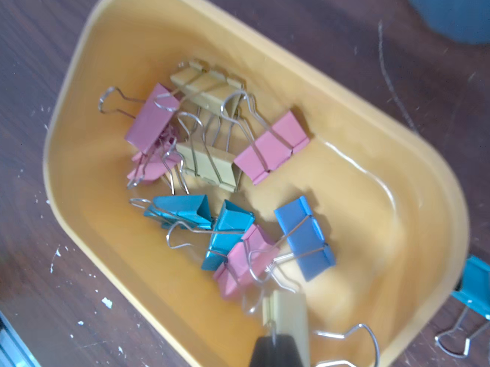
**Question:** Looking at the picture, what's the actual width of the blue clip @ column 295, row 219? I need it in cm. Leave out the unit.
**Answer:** 2.5

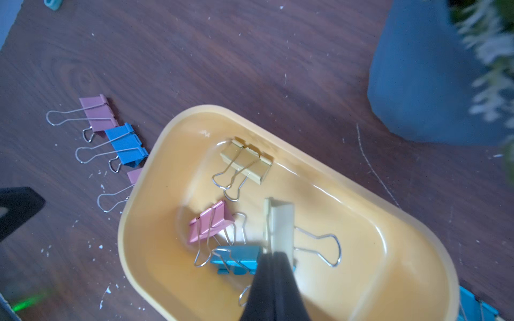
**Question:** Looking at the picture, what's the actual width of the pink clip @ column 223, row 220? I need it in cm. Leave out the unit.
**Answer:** 2.8

